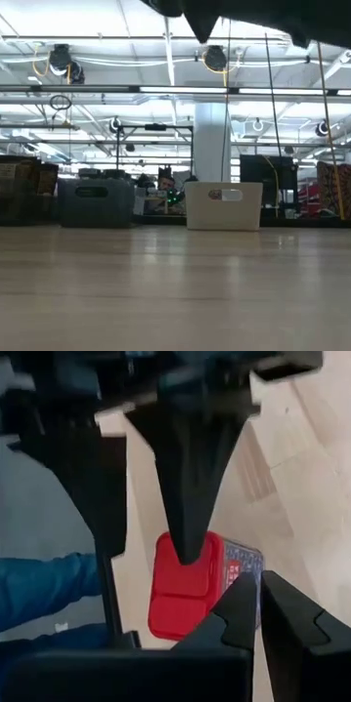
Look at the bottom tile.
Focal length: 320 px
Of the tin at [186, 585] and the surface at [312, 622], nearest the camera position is the surface at [312, 622].
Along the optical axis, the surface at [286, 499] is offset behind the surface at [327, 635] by 19 cm.
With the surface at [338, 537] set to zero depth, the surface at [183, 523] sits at -7 cm.
